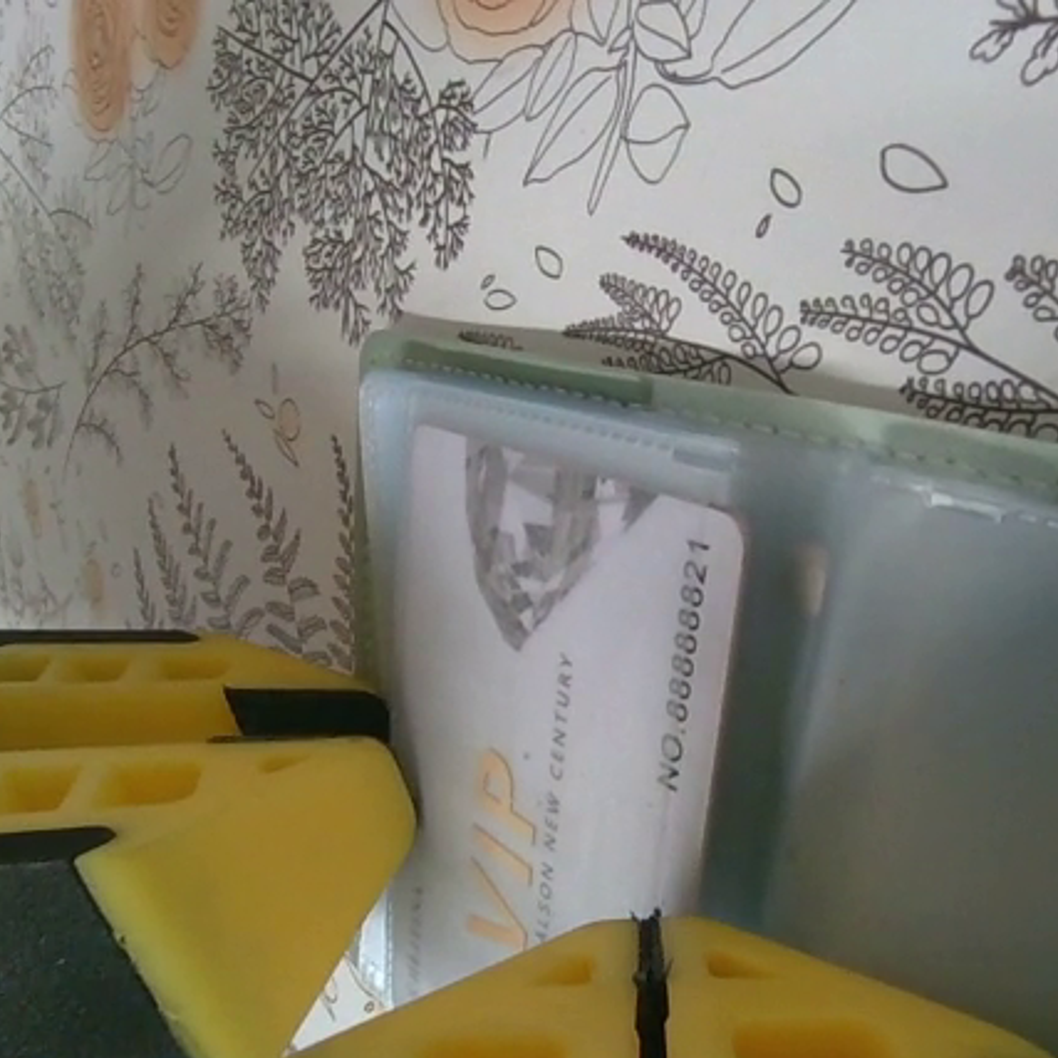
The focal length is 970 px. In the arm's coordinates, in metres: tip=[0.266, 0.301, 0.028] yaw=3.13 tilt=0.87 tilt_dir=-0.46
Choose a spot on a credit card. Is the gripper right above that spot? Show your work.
Credit card: pixel (571, 719)
Spot straight below the gripper: (754, 913)
Error right in the image ≈ -0.016 m
Error up in the image ≈ 0.020 m
Image right, in the arm's axes = (cos(yaw), sin(yaw)) = (cos(3.13), sin(3.13)) = (-1.000, 0.012)
Image up, in the arm's axes = (-sin(yaw), cos(yaw)) = (-0.012, -1.000)
Move = error right · image right + error up · image up = -0.016 · (-1.000, 0.012) + 0.020 · (-0.012, -1.000) = (0.016, -0.020) m
Target = tip + move = (0.266, 0.301) + (0.016, -0.020) = (0.282, 0.281) m
Distance to move = √(0.016² + (-0.020)²) = 0.026 m
Lined up (within 0.02 m)? 0.026 ≥ 0.02, so no
